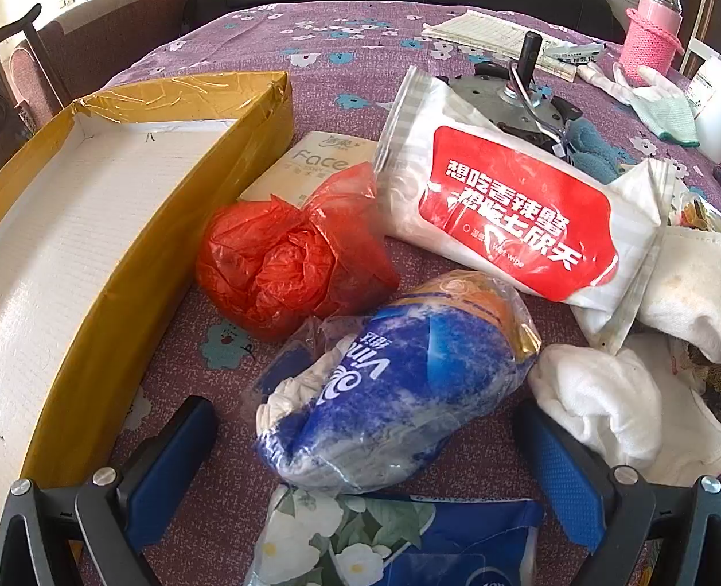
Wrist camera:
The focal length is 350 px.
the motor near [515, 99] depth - 13.1 cm.
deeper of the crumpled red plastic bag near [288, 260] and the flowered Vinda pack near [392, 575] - The crumpled red plastic bag.
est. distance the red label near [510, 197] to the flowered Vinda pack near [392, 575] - 11.6 cm.
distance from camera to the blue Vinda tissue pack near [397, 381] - 8.3 cm.
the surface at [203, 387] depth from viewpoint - 11.6 cm.
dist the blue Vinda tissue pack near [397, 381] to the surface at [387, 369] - 0.5 cm.
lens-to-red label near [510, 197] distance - 10.6 cm.
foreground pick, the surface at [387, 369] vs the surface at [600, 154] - The surface at [387, 369].
